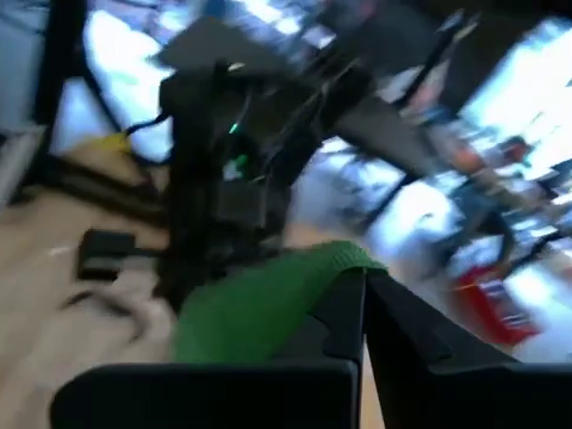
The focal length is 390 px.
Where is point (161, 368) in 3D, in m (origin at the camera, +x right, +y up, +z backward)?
(-0.011, -0.014, -0.037)

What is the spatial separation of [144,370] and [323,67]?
0.466m

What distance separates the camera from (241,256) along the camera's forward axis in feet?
1.043

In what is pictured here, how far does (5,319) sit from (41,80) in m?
0.305

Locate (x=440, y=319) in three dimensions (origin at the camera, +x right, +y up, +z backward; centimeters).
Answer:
(2.9, -2.0, -7.0)

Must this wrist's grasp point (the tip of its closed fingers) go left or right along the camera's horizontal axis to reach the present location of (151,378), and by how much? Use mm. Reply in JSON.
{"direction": "left", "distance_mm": 35}

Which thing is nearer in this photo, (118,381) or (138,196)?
(118,381)

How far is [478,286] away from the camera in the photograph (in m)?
2.674

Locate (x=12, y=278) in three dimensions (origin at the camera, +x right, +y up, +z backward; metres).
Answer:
(-0.338, -0.079, -0.516)

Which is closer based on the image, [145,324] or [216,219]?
[216,219]

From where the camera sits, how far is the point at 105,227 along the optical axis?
2.120 ft

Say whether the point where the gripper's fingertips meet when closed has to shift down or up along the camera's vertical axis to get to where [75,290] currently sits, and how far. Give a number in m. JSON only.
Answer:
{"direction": "down", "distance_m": 0.081}

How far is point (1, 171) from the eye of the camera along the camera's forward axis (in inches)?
22.26

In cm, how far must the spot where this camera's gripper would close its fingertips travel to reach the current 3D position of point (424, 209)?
363.3

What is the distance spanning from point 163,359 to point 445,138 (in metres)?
2.160

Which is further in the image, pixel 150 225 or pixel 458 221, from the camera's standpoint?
pixel 458 221

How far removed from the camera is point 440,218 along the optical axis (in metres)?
3.341

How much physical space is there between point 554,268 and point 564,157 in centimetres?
105.3

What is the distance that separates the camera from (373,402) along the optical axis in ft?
2.068

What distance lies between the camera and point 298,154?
1.994 ft

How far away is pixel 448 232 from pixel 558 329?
128.6 centimetres

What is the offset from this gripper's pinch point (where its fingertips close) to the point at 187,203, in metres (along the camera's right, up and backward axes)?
(-0.099, 0.028, -0.209)

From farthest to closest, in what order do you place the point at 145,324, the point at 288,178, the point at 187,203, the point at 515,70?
the point at 515,70, the point at 288,178, the point at 145,324, the point at 187,203

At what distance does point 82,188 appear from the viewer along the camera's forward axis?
66.6 centimetres

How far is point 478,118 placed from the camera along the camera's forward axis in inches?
128.69

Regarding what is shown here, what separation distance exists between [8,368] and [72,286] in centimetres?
12.2

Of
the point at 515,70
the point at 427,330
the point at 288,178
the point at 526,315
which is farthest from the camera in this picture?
the point at 515,70
